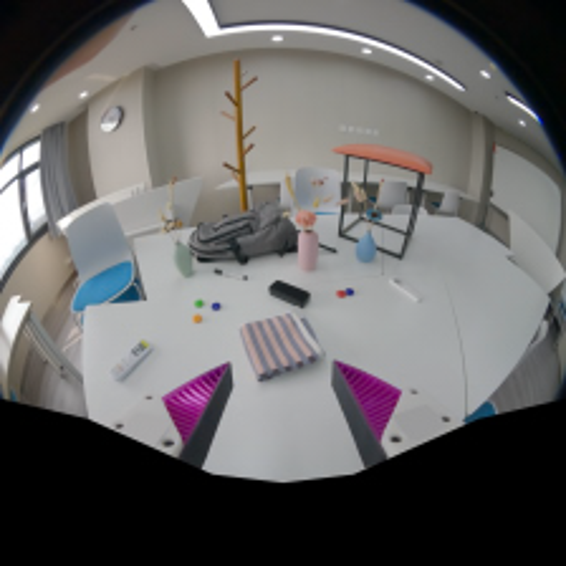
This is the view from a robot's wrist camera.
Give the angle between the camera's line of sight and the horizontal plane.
~38 deg

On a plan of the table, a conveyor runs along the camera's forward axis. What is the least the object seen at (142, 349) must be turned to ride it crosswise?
~64 deg

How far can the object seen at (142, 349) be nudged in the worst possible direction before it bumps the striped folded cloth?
~27.3 centimeters

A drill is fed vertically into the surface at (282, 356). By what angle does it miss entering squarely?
~4 deg

